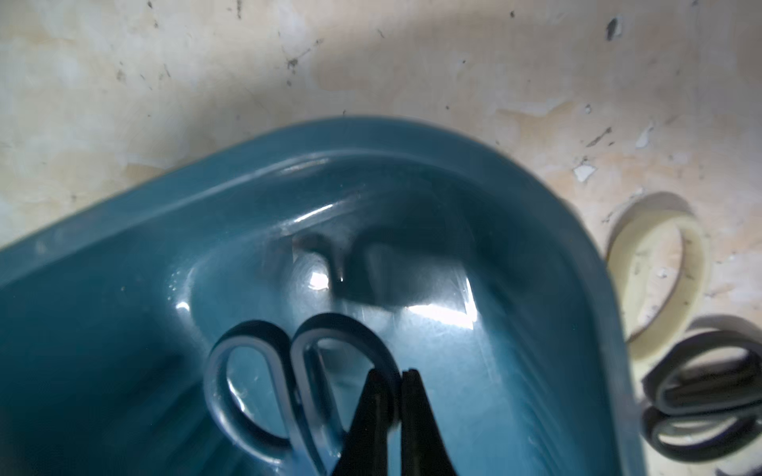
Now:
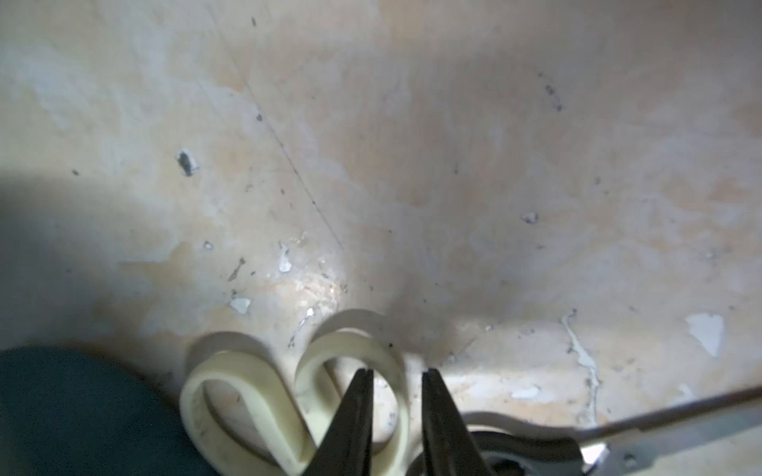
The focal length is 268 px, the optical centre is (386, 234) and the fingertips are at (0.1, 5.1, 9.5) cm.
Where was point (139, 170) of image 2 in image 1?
[569, 25]
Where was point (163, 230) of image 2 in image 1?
[558, 85]
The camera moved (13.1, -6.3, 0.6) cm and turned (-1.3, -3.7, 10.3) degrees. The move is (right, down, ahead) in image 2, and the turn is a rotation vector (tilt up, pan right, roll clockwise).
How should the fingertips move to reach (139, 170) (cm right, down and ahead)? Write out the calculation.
Same point in image 1: (569, 25)
Lens distortion: small
With the camera's turn undone = (569, 25) rotated by (1.3, 3.7, -10.3) degrees = (555, -28)
Disparity in x = 555 - 139 = 416 px
Pixels from centre = 555 - 386 = 169 px
Depth = (focal length * move right - pixels from centre * move ahead) / disparity = (268 * 13.1 - 169 * 0.6) / 416 = (3510.8 - 101.4) / 416 = 3409.4 / 416 = 8.2 cm
Right of the camera: about -7.6 cm
Down from the camera: about -1.8 cm
Offset = (right, down, depth) - fingertips = (-7.6, -1.8, 8.2) - (0.1, 5.1, 9.5) = (-7.7, -6.9, -1.3) cm
Between the fingers? no
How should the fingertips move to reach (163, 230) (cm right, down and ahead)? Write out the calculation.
Same point in image 1: (558, 85)
Lens distortion: small
With the camera's turn undone = (558, 85) rotated by (1.3, 3.7, -10.3) degrees = (554, 39)
Disparity in x = 554 - 163 = 391 px
Pixels from centre = 554 - 386 = 168 px
Depth = (focal length * move right - pixels from centre * move ahead) / disparity = (268 * 13.1 - 168 * 0.6) / 391 = (3510.8 - 100.8) / 391 = 3410 / 391 = 8.7 cm
Right of the camera = (x - centre x) * depth / focal length = (163 - 386) * 8.7 / 268 = -7.2 cm
Down from the camera = (y - centre y) * depth / focal length = (230 - 234) * 8.7 / 268 = -0.1 cm
Offset = (right, down, depth) - fingertips = (-7.2, -0.1, 8.7) - (0.1, 5.1, 9.5) = (-7.3, -5.2, -0.8) cm
Between the fingers? no
